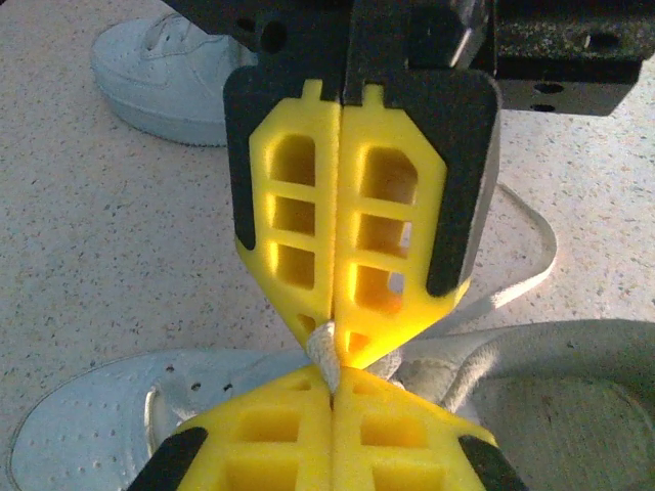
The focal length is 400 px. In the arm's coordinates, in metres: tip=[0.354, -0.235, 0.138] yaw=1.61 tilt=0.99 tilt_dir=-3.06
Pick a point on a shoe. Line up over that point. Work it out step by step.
Shoe: at (162, 72)
Spot straight below the gripper: (351, 434)
Error right in the image ≈ -0.115 m
Error up in the image ≈ 0.207 m
Image right, in the arm's axes = (cos(yaw), sin(yaw)) = (cos(1.61), sin(1.61)) = (-0.039, 0.999)
Image up, in the arm's axes = (-sin(yaw), cos(yaw)) = (-0.999, -0.039)
Move = error right × image right + error up × image up = -0.115 × (-0.039, 0.999) + 0.207 × (-0.999, -0.039) = (-0.202, -0.123) m
New position = tip + move = (0.354, -0.235) + (-0.202, -0.123) = (0.152, -0.358) m
Length of the move = √((-0.202)² + (-0.123)²) = 0.237 m
Lined up already (within 0.02 m)? 0.237 ≥ 0.02, so no
